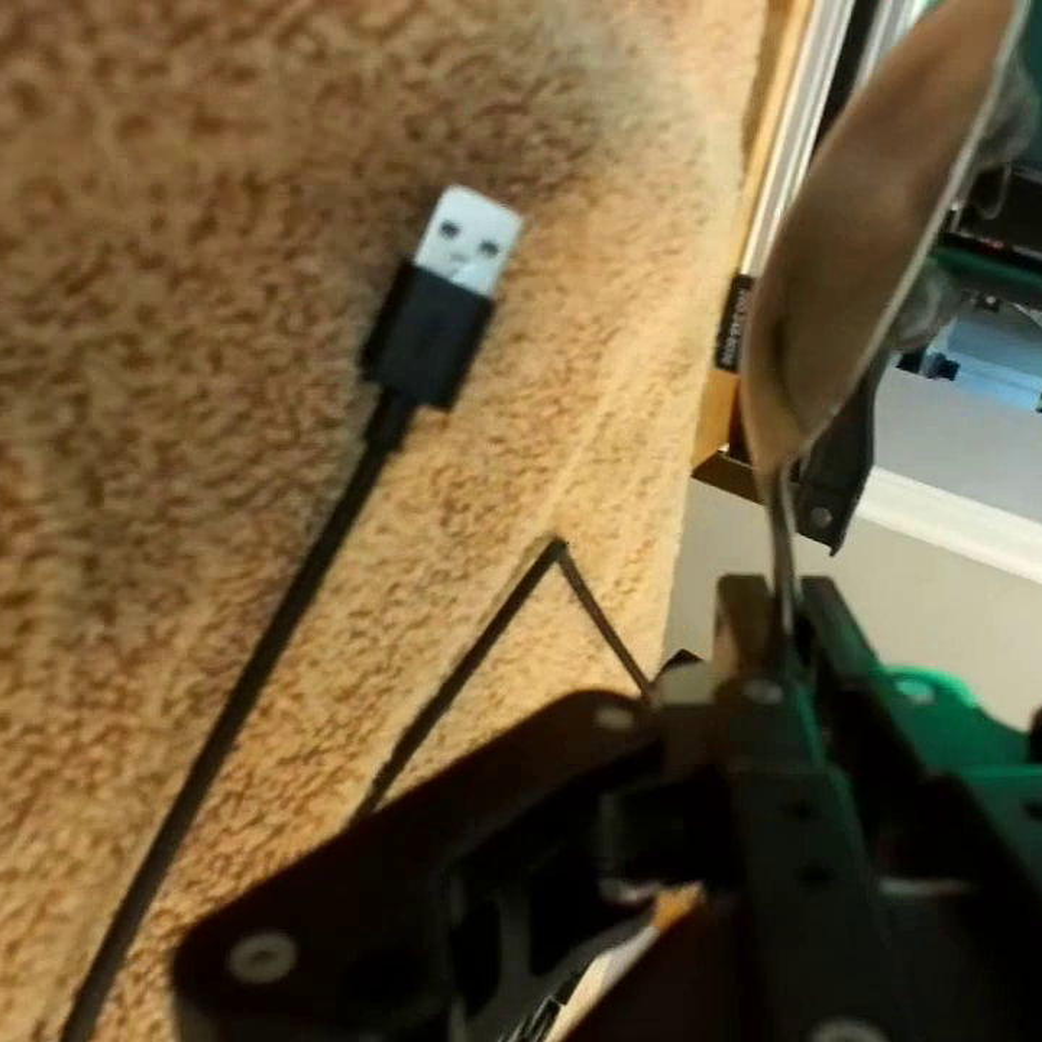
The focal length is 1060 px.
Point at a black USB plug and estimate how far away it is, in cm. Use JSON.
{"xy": [434, 308], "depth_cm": 14.8}
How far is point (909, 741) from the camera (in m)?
0.115
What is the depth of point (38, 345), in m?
0.098
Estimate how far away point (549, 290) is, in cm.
19.4
